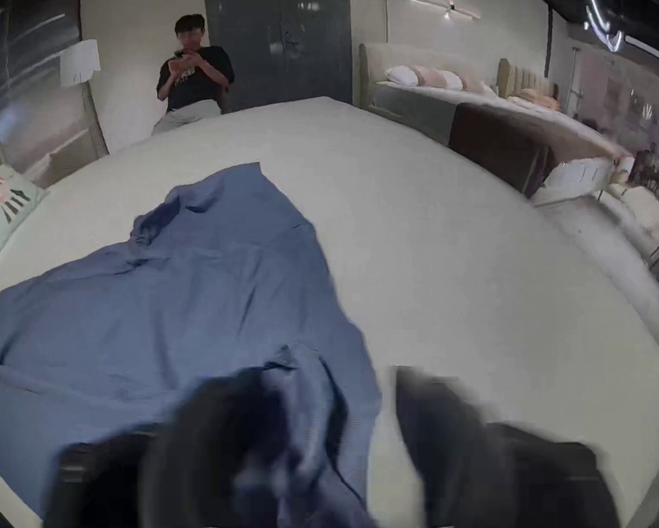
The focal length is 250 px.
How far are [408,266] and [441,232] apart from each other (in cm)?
7.1

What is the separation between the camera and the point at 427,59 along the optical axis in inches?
80.60

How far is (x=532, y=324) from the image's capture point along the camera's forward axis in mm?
166

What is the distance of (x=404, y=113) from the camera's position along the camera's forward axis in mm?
1826

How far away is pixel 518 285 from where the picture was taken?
197mm

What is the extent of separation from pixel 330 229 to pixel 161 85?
5.836 feet

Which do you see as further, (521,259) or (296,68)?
(296,68)

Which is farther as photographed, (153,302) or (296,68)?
(296,68)

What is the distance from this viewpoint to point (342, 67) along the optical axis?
215.2cm

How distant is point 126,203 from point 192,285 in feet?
1.070

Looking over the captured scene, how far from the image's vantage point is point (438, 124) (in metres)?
1.469

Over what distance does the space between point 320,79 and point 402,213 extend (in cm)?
272.0

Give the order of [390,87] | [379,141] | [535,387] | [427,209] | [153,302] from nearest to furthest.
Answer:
[535,387] < [153,302] < [427,209] < [379,141] < [390,87]

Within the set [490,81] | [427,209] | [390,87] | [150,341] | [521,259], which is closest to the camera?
[150,341]

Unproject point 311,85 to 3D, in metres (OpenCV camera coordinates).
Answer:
(-0.201, -1.912, 2.213)

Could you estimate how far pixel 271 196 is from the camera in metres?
0.291

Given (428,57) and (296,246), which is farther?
(428,57)

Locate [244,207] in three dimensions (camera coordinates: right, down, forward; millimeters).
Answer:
(-101, -67, 280)

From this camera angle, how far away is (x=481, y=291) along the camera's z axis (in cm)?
19.6

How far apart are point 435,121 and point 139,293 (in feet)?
6.313

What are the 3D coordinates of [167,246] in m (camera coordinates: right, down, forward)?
(-0.180, -0.019, 0.238)

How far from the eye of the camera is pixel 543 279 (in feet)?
0.655

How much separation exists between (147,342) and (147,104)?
9.030ft
